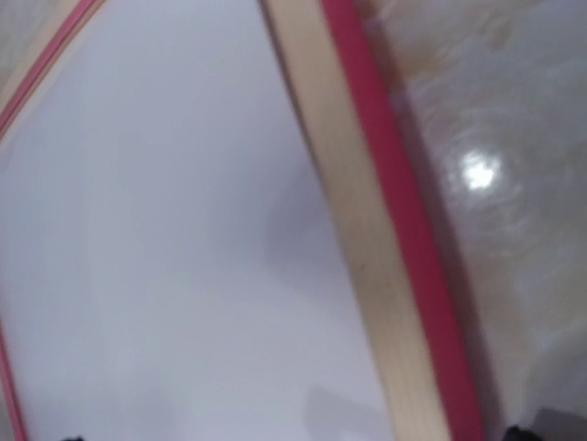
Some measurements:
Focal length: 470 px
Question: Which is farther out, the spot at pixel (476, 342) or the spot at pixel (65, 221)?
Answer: spot at pixel (65, 221)

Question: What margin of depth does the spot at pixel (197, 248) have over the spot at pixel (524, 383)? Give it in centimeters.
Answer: 6.1

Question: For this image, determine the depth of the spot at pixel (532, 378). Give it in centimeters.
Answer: 9.7

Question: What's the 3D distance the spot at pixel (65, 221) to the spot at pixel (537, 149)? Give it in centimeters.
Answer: 21.5

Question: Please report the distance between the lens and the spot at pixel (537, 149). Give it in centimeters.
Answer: 9.4

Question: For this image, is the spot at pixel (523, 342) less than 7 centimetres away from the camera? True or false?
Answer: False.

